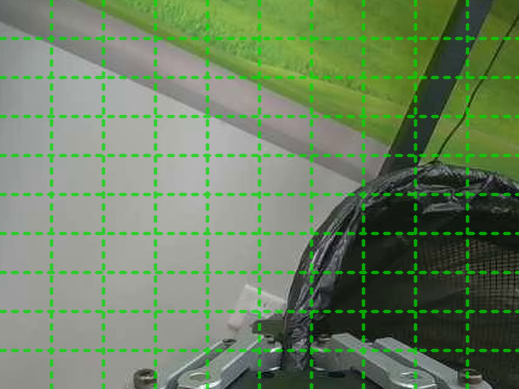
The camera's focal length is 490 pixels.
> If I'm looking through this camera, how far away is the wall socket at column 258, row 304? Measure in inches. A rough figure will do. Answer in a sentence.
It's 35 inches away.
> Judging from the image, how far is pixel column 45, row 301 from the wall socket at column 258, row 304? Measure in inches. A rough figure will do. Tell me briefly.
Roughly 15 inches in a straight line.
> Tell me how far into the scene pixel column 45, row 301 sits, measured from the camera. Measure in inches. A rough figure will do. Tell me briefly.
Roughly 34 inches from the viewpoint.
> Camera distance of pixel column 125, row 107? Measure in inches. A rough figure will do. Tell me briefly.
Somewhere near 33 inches.
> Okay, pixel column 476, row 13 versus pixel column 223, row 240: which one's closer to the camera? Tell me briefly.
Pixel column 476, row 13, I think.
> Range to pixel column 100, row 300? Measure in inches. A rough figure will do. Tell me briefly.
Roughly 34 inches.
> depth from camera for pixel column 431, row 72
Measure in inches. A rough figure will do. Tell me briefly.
About 30 inches from the camera.
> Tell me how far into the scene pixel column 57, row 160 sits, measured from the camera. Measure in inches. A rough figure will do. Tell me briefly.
Estimated at 33 inches.
